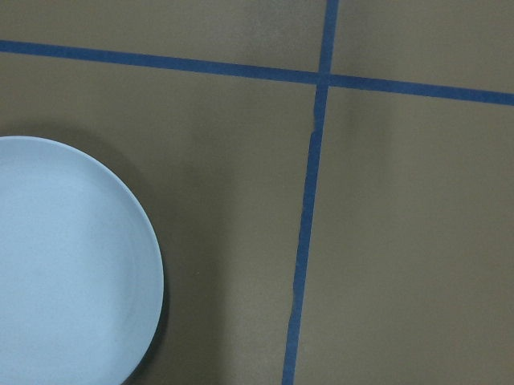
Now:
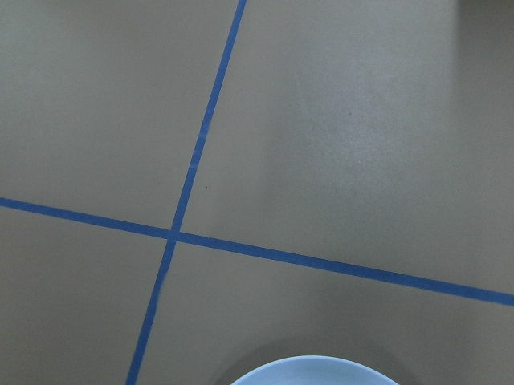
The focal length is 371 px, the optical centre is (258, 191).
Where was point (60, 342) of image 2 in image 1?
out of view
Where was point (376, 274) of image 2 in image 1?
[89, 54]
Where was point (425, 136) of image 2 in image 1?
out of view
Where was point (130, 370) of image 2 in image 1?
out of view
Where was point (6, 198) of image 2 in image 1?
out of view
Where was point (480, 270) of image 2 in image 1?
[198, 40]
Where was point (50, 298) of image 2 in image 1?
out of view
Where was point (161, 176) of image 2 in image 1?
out of view
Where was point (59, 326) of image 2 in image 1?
out of view
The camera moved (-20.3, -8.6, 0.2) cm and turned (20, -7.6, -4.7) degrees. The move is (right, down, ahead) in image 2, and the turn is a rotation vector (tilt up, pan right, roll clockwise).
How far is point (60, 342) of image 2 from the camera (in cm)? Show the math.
Same point in image 1: out of view, so can't triangulate
Depth ≈ 36.3 cm
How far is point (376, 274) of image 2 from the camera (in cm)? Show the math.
Same point in image 1: (89, 54)
Lens distortion: small
With the camera's turn undone = (89, 54) rotated by (-20, 7.6, 4.7) degrees = (160, 182)
Parallax in x = 160 - 376 = -216 px
Pixels from centre = 160 - 258 = -98 px
Depth = (focal length × move right - pixels from centre × move ahead) / parallax = (371 × (-20.3) - (-98) × 0.2) / (-216) = (-7531.3 - (-19.6)) / (-216) = -7511.7 / (-216) = 34.8 cm
